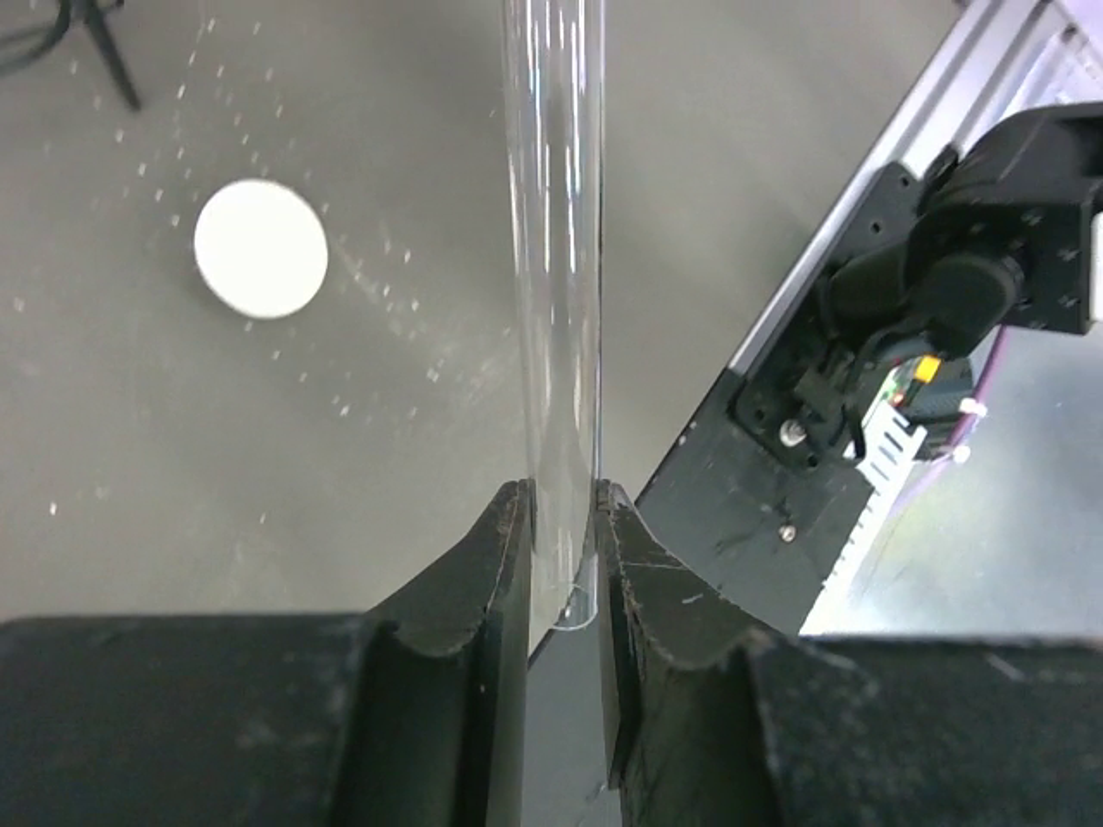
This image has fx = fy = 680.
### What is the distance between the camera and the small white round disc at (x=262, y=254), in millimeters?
270 millimeters

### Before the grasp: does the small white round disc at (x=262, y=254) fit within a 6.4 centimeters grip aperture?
yes

